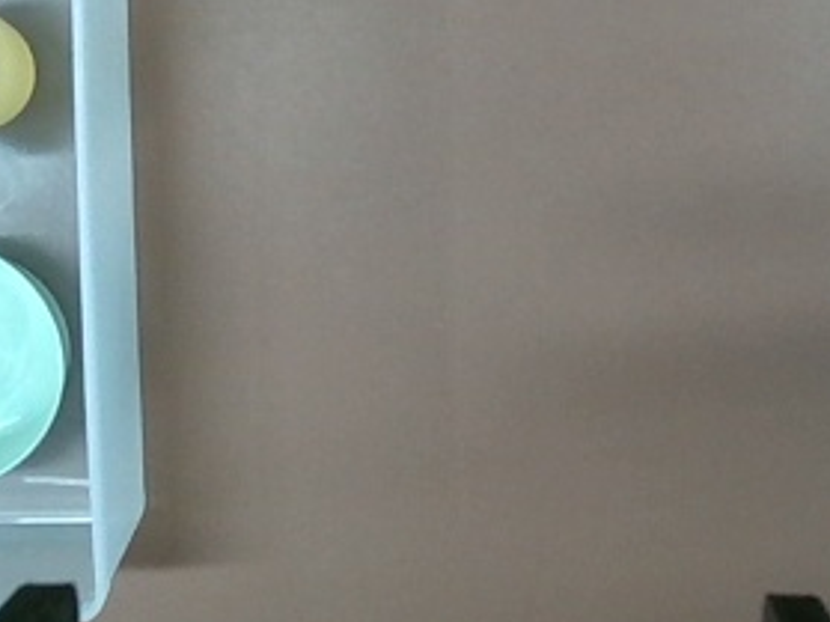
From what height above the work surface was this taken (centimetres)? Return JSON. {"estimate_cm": 58.4}
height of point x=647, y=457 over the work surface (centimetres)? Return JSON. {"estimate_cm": 0.0}
